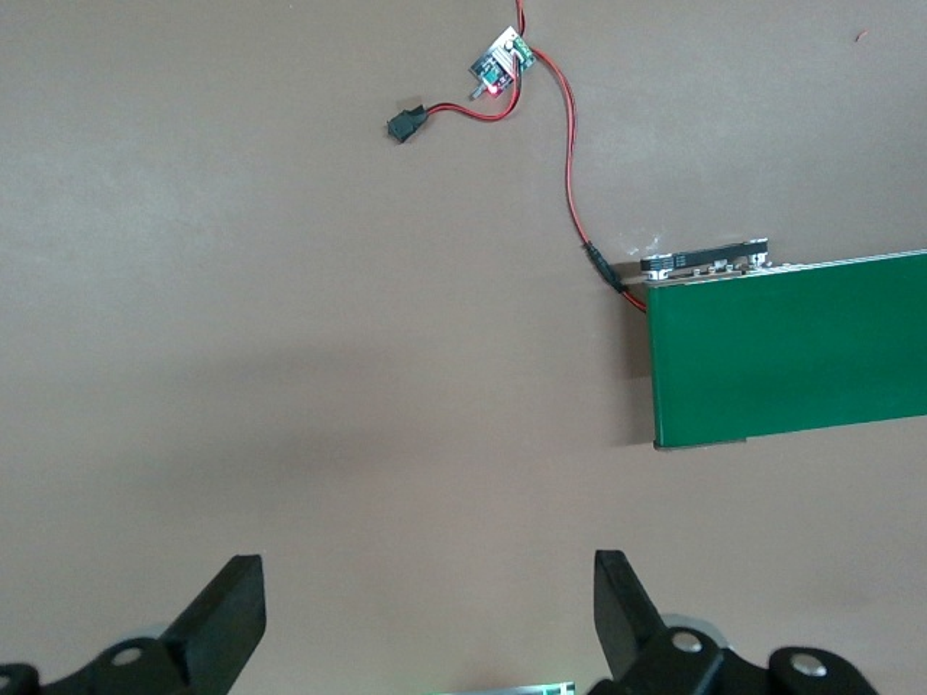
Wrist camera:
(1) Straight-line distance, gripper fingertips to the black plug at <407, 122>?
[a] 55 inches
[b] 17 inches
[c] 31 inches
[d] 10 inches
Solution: b
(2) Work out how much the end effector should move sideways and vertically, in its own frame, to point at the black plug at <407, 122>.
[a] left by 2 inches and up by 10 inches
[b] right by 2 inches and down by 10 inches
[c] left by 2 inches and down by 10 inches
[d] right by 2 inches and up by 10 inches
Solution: a
